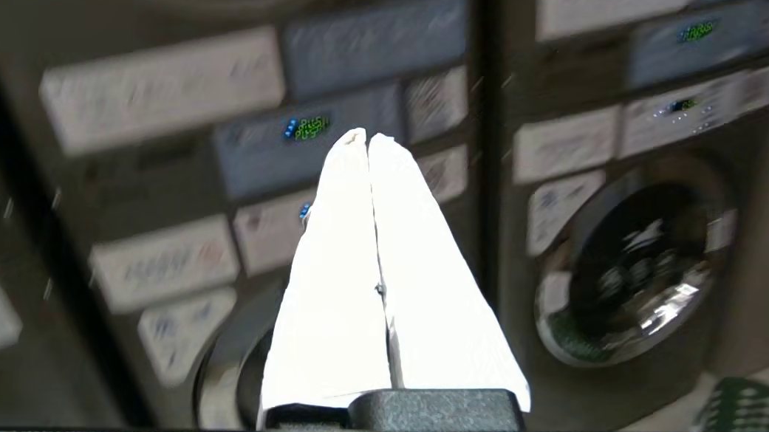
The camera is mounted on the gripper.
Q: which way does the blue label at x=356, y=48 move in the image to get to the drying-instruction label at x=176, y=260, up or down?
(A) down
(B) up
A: A
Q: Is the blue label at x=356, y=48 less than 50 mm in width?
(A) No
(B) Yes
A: A
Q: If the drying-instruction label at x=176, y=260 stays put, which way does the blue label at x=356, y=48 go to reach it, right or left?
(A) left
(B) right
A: A
